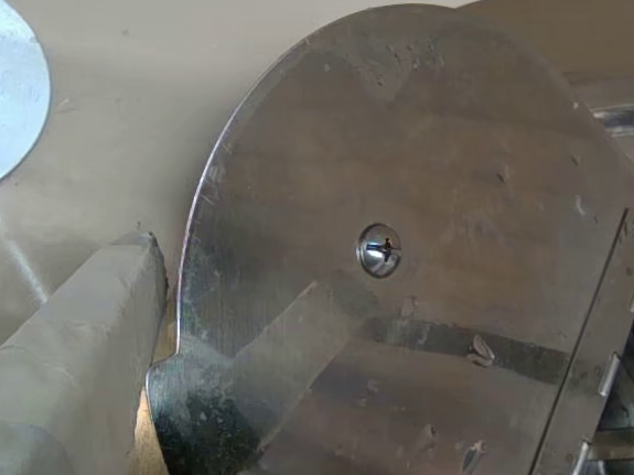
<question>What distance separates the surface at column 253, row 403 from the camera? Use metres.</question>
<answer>approx. 0.129 metres</answer>
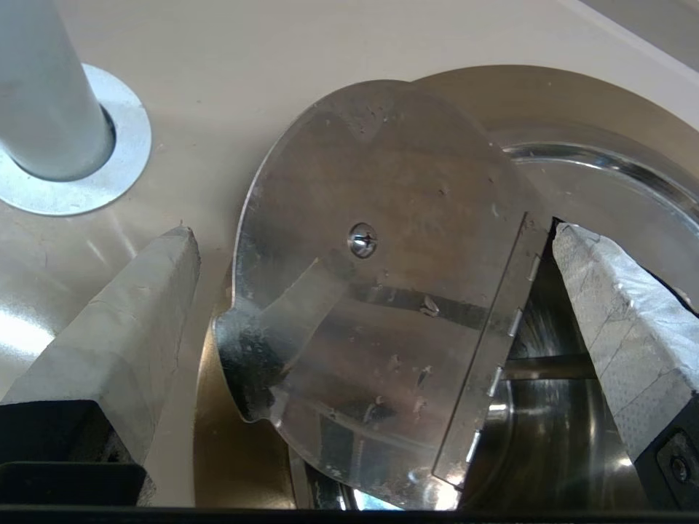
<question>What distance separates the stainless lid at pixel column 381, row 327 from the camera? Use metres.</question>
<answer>approx. 0.155 metres</answer>
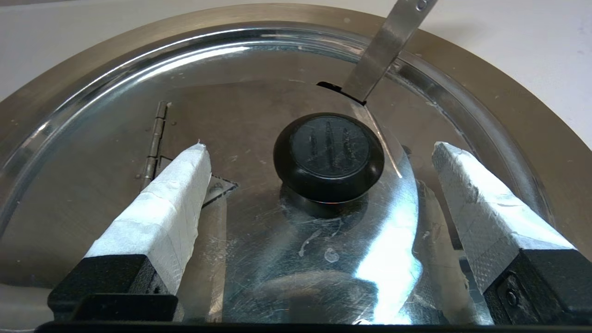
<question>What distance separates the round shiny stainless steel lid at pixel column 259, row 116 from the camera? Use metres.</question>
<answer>approx. 0.156 metres</answer>
